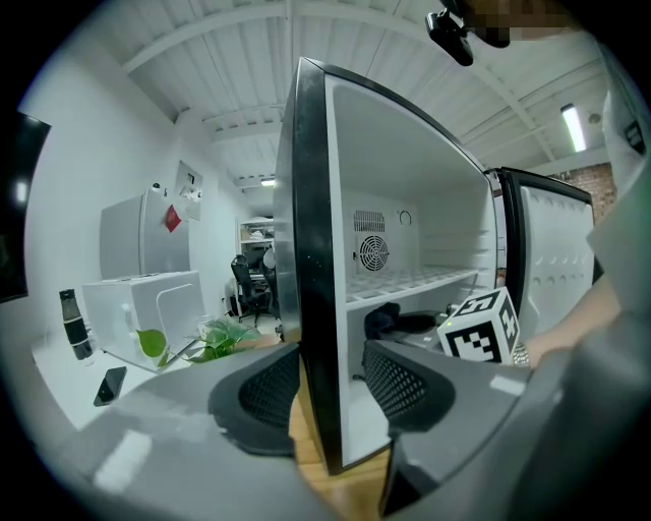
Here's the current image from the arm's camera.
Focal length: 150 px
What is the direct line distance between the point at (233, 240) and the point at (201, 164)? (Unit: meters) No need to be exact. Digits only.
1.6
What is the direct line distance between the point at (235, 284) and the point at (254, 243)? (Unit: meters) No need to be exact. Digits only.
1.0
What is the direct line distance between the point at (243, 226) and the point at (322, 275)? (Unit: meters) No need to be exact. Digits only.
3.7
